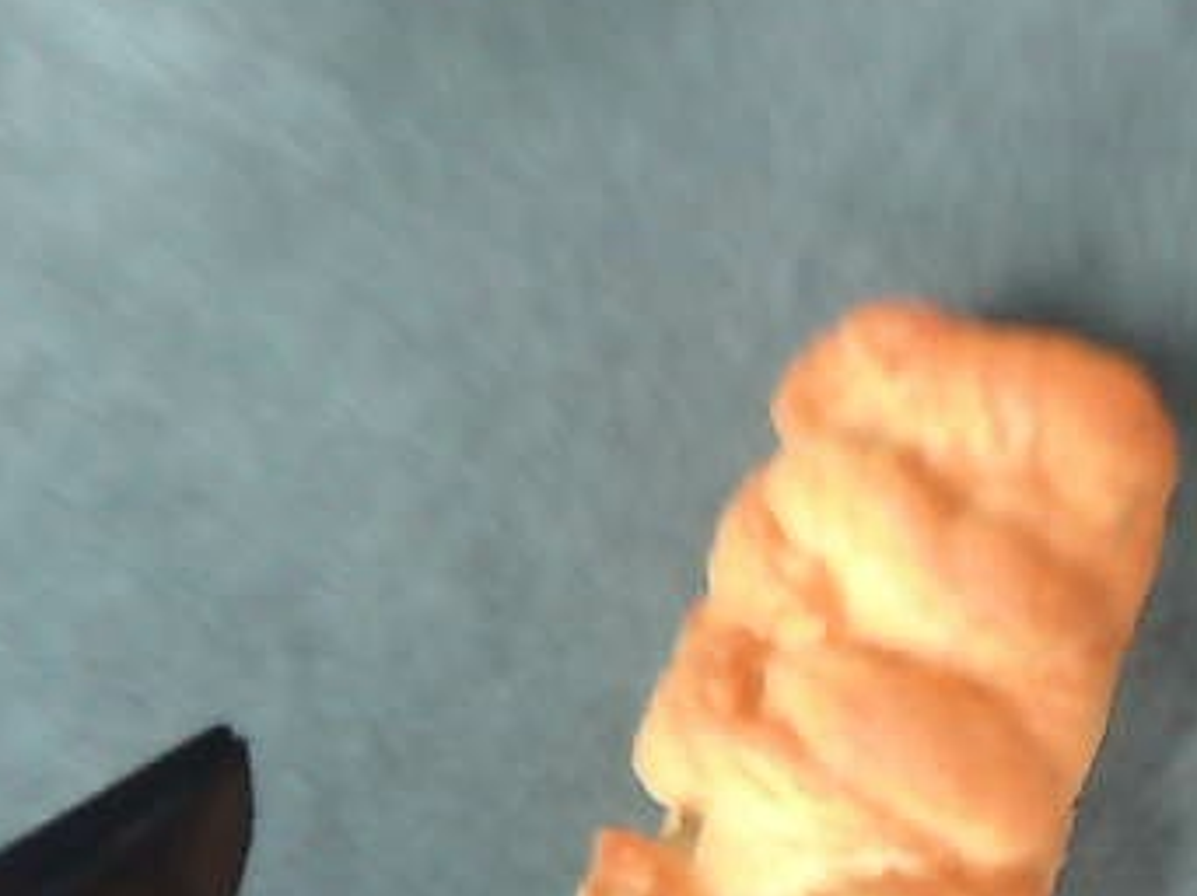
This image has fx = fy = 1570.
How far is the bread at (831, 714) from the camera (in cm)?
20.3
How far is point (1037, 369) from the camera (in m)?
0.207
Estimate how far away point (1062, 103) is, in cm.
24.4
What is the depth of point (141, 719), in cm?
26.5
